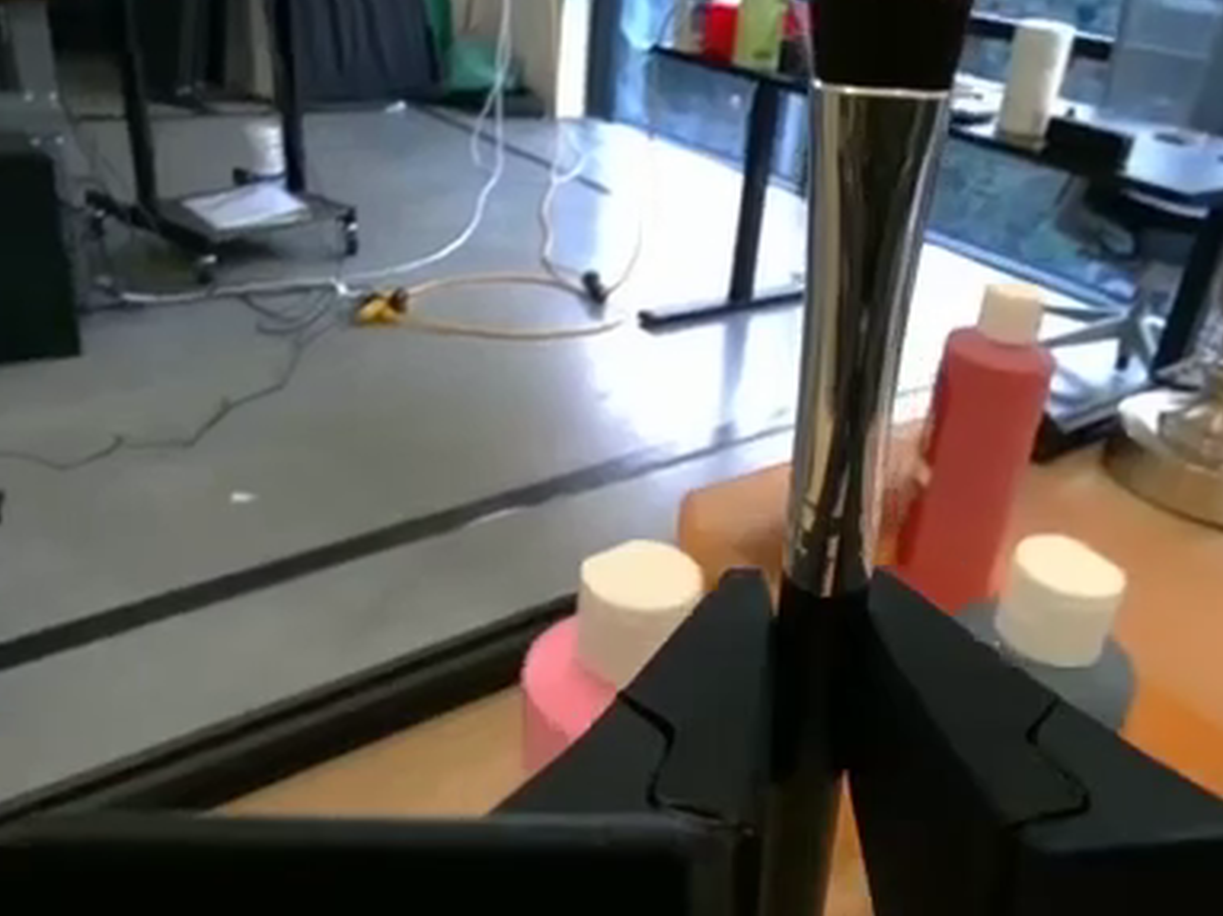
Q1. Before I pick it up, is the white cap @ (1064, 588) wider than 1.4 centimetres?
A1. Yes.

